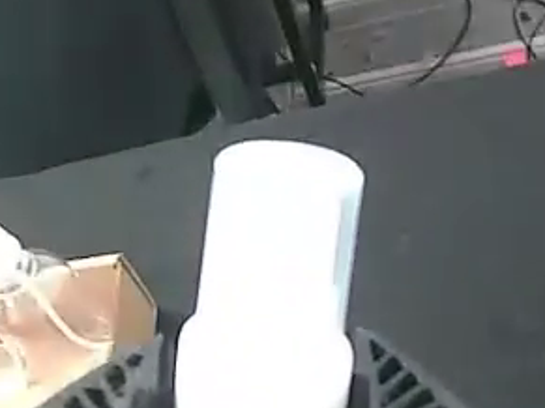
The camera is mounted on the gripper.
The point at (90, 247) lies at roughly 43.2cm from the camera.
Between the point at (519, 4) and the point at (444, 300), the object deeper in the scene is the point at (519, 4).
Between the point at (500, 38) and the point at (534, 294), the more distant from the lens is the point at (500, 38).
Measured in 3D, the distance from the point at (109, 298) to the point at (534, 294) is 17.8cm.
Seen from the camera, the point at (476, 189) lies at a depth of 38.5cm.
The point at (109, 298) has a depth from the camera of 36.9cm.
